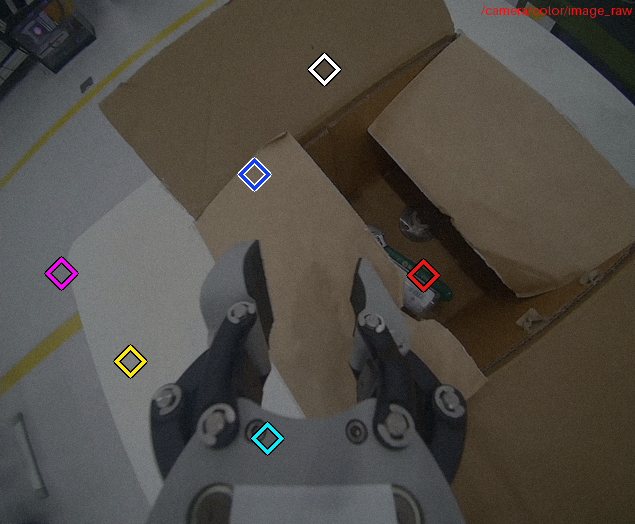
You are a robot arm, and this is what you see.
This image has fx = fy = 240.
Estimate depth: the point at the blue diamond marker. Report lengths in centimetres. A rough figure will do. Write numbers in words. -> Twenty-one centimetres
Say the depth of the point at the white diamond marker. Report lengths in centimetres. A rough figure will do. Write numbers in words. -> Twenty centimetres
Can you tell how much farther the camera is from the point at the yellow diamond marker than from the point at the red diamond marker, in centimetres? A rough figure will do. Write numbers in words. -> Eight centimetres
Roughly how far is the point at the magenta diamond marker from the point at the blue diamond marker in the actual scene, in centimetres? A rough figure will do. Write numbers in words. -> One hundred seventy-two centimetres
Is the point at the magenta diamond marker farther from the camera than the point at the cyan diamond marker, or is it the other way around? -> The point at the magenta diamond marker
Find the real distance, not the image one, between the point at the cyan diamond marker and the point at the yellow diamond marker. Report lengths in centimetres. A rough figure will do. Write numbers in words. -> Forty-six centimetres
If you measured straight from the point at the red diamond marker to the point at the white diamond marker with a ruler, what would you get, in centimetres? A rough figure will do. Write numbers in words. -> Twenty-six centimetres
